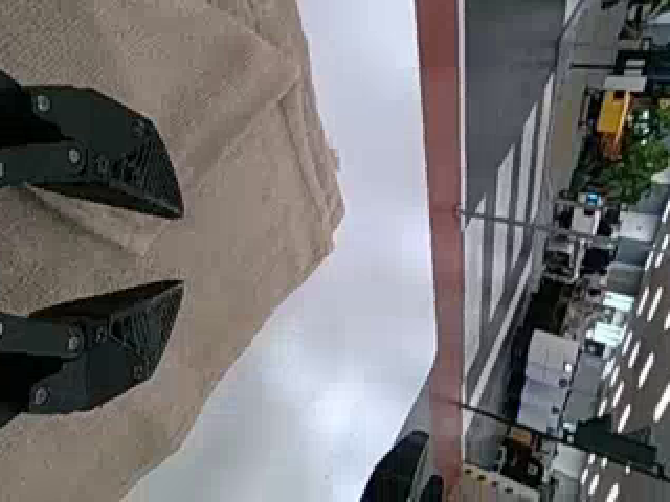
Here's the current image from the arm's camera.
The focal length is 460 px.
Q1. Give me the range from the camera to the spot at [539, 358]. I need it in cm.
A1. 802.5

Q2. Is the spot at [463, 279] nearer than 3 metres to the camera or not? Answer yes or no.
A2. No

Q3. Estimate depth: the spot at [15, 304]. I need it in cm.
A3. 20.1

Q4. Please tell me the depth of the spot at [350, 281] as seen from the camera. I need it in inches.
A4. 18.7

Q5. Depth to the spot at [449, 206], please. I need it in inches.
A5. 133.6

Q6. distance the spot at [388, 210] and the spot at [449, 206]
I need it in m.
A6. 3.009

